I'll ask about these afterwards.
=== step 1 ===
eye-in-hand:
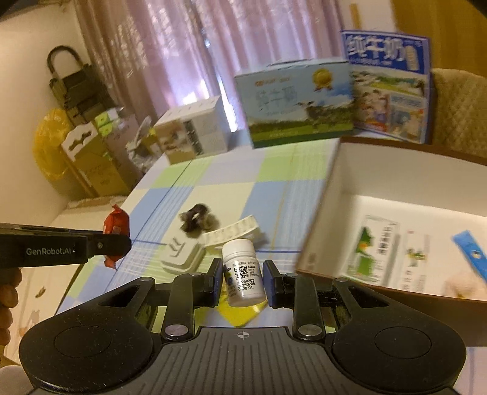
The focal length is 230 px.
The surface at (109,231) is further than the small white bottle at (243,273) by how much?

5.7 centimetres

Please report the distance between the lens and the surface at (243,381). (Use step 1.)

4.0 centimetres

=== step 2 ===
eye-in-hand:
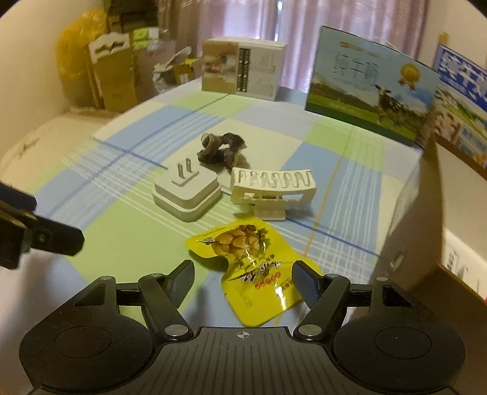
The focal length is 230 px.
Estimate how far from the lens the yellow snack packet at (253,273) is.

18.3 centimetres

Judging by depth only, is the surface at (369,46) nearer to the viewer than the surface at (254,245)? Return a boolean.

False

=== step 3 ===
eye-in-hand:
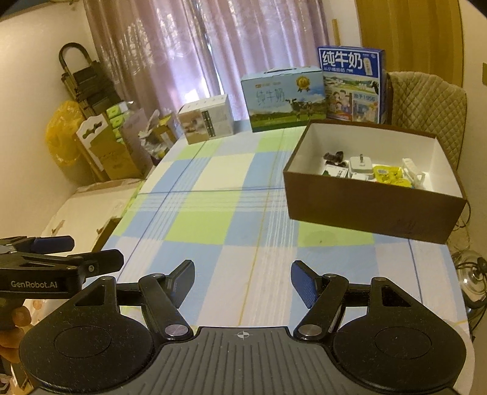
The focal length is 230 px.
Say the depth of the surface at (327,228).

42.8 centimetres

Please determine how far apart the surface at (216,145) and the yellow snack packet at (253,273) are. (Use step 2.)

16.0 centimetres

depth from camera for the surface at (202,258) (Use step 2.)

19.1 centimetres

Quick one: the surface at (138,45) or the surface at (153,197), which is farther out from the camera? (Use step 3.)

The surface at (138,45)

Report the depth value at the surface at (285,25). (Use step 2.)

102.1 centimetres

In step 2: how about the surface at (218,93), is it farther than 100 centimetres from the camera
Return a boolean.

False

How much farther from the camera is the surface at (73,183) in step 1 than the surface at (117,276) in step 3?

80.9 centimetres

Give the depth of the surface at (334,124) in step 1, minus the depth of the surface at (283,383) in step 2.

47.7 centimetres

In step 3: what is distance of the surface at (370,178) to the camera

49.1 centimetres

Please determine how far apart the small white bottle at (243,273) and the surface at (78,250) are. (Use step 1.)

10.9 centimetres

